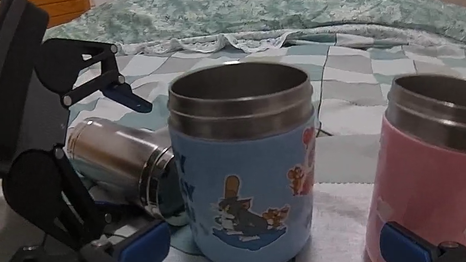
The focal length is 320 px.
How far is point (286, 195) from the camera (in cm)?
16.8
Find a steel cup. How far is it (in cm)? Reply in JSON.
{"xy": [118, 156], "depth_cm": 23.5}
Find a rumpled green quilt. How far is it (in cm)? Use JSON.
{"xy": [275, 17], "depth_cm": 91.6}
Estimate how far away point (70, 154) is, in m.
0.267
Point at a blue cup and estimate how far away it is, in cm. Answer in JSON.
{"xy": [249, 181], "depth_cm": 15.6}
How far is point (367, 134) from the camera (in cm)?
35.5
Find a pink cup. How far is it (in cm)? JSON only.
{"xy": [444, 181], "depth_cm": 13.3}
